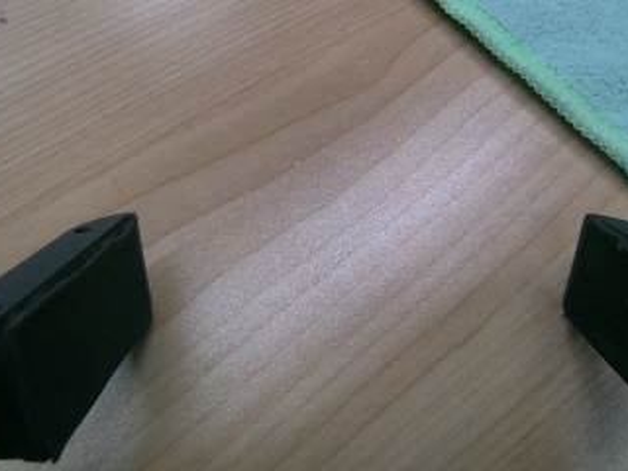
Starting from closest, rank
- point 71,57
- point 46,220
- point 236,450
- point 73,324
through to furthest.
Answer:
point 73,324
point 236,450
point 46,220
point 71,57

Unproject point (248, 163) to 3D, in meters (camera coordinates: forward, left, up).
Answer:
(0.112, 0.017, 0.019)

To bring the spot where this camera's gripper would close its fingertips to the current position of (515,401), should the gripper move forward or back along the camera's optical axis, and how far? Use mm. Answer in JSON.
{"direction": "back", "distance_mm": 20}

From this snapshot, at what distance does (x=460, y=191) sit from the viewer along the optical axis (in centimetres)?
10.7

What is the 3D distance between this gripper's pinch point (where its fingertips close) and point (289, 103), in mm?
38

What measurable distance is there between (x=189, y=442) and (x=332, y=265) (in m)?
0.048

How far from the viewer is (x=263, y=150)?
0.113 meters

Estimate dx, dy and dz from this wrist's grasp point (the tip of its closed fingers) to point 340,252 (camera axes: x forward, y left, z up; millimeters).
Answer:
(-6, 2, -9)

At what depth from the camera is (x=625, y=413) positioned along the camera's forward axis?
0.086m

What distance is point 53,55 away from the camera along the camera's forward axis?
127 millimetres

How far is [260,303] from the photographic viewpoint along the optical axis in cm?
9.7

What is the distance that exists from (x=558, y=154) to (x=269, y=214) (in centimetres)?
7.8

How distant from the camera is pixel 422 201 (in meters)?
0.106

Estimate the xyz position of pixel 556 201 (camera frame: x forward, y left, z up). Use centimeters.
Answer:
(10.5, -6.1, 0.9)

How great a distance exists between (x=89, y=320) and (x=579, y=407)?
0.096 meters

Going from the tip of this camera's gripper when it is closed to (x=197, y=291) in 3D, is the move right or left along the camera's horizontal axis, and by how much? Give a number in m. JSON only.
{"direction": "left", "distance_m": 0.036}

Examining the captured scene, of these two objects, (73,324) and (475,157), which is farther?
(475,157)

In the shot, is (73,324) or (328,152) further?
(328,152)

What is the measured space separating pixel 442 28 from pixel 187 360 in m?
0.118

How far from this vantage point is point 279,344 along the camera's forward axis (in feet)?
0.308

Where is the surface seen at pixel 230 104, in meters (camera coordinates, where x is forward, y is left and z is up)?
(0.119, 0.023, 0.036)

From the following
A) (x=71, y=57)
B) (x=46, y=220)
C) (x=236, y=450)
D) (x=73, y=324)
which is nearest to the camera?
(x=73, y=324)

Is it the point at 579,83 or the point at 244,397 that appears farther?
the point at 579,83

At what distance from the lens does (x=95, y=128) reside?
117mm

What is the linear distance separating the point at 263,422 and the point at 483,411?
0.046 metres

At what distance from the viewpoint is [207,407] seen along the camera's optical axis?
0.293 ft

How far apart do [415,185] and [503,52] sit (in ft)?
0.173
